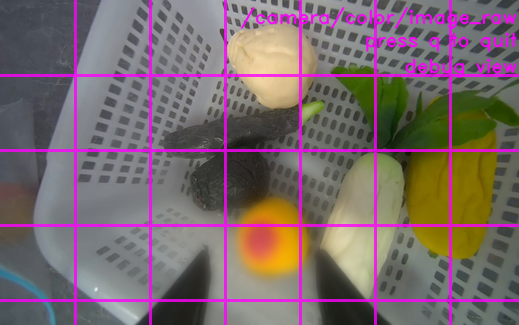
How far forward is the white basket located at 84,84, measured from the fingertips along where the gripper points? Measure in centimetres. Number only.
8.6
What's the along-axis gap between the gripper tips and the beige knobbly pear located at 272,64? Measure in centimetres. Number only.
9.7
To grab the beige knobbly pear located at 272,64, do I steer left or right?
right
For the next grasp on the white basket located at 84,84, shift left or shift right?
left
